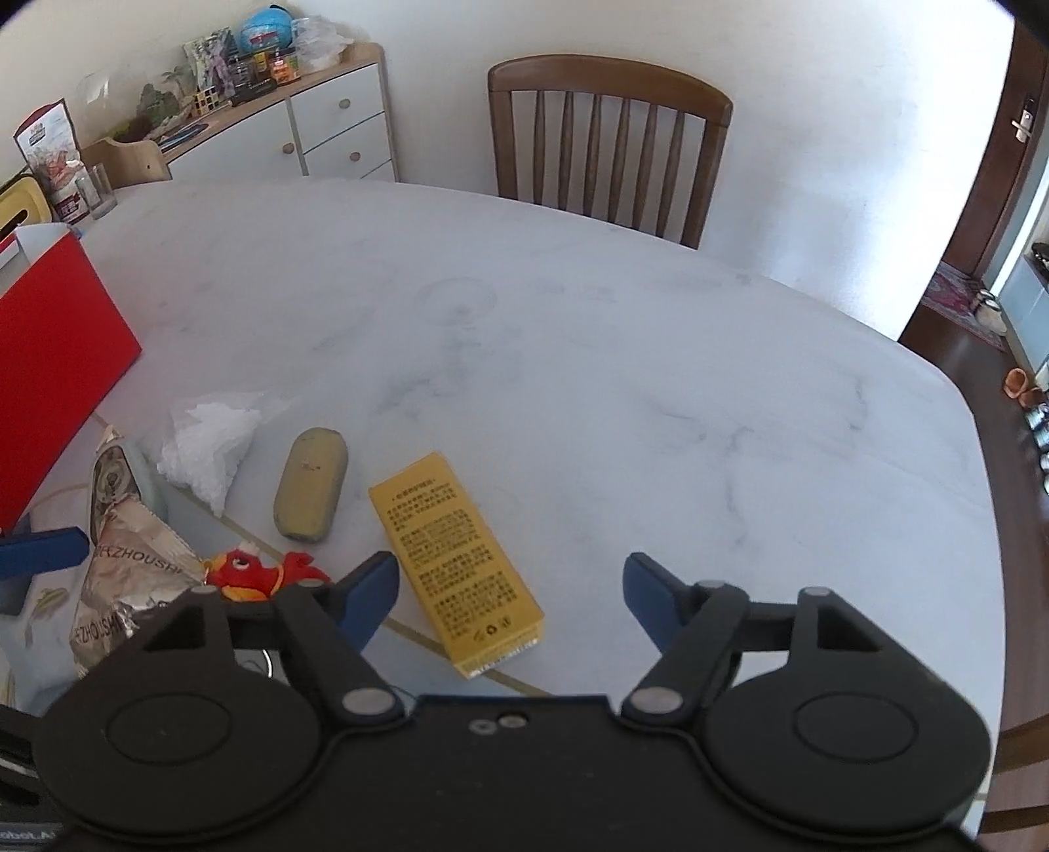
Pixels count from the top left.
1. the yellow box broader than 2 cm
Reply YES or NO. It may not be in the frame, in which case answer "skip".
YES
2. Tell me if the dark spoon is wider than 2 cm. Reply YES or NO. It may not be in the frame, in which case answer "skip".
skip
